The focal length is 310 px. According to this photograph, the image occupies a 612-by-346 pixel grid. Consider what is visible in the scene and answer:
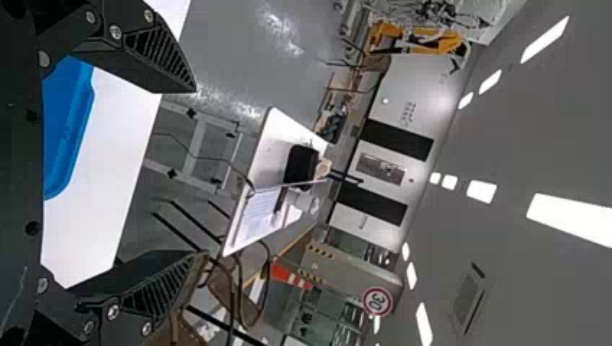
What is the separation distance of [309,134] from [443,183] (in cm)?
669.8

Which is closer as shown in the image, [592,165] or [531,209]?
[592,165]

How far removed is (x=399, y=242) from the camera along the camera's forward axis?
9.60 m

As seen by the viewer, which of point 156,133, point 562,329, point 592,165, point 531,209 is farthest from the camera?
point 531,209

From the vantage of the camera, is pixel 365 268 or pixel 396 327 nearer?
pixel 396 327

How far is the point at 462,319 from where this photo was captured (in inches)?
151.11

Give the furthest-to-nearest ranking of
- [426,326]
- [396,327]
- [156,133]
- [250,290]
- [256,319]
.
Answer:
[396,327] > [426,326] > [250,290] > [256,319] > [156,133]

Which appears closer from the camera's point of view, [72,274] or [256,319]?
[72,274]

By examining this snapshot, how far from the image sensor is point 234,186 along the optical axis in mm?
2703

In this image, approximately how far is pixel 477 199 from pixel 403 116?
4.77 metres

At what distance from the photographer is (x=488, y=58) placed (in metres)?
7.79

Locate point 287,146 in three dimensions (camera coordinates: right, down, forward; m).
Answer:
(-0.086, -0.119, 1.461)

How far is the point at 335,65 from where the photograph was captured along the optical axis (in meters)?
4.48

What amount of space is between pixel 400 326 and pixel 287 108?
534.0 centimetres

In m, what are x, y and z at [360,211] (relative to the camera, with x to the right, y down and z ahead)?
(1.691, 1.245, 9.856)

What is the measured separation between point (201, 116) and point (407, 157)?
8791 millimetres

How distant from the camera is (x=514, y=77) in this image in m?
5.45

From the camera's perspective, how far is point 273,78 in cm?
283.0

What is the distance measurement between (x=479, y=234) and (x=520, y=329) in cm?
184.1

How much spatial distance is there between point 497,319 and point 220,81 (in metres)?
3.40

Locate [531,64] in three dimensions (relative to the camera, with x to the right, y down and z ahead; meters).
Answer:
(3.548, -1.700, 4.868)

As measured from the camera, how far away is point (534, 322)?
2.55m

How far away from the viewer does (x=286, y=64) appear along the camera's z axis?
2944mm
